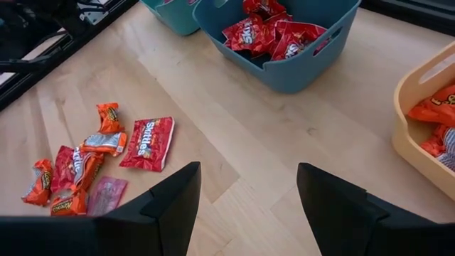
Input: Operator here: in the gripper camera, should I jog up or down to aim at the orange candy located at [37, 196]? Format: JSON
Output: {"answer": "down"}
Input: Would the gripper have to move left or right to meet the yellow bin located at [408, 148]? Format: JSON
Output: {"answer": "right"}
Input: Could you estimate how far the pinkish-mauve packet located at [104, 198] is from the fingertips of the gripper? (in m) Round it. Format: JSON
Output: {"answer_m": 0.30}
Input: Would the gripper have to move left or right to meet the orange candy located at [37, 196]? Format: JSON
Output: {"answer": "left"}
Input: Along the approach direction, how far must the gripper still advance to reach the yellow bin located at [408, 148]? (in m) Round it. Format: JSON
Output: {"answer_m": 0.08}
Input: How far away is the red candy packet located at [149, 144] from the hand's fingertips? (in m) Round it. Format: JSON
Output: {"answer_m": 0.26}
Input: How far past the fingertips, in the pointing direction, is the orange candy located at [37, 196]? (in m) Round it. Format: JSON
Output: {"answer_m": 0.20}
